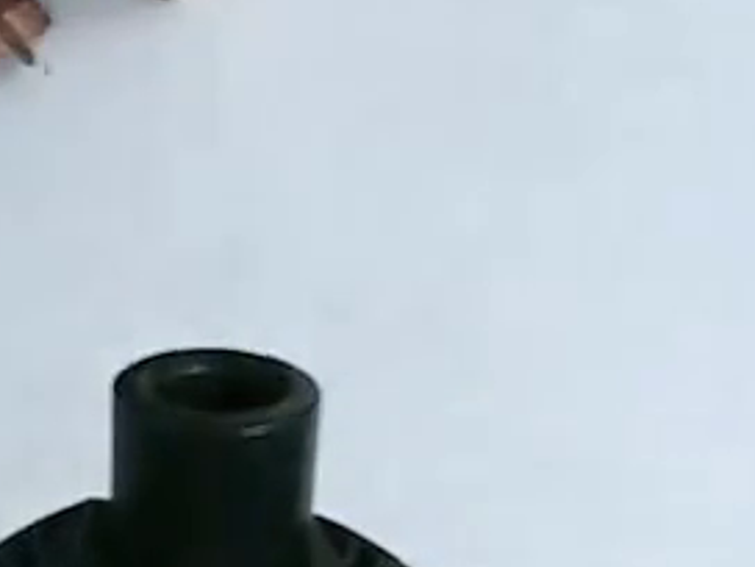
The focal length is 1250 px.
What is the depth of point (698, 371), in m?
0.24
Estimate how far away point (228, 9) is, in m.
0.23
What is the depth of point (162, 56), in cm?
23.1
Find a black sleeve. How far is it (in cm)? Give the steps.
Location: (215, 510)
Edges: (95, 557), (326, 557)
Apparent size = 326 - 95 = 231 px
True size: about 2.4 cm
Distance = focal length * true size / apparent size = 1250 * 2.4 / 231 = 13.0 cm
